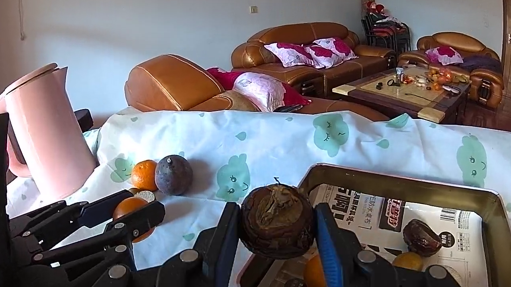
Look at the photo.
<question>What's the dark brown wrinkled fruit at x=277, y=221's width?</question>
<answer>1.3 inches.</answer>
<question>Compute the depth of the dark brown wrinkled fruit at x=277, y=221 in camera coordinates.</question>
<answer>4.1 inches.</answer>
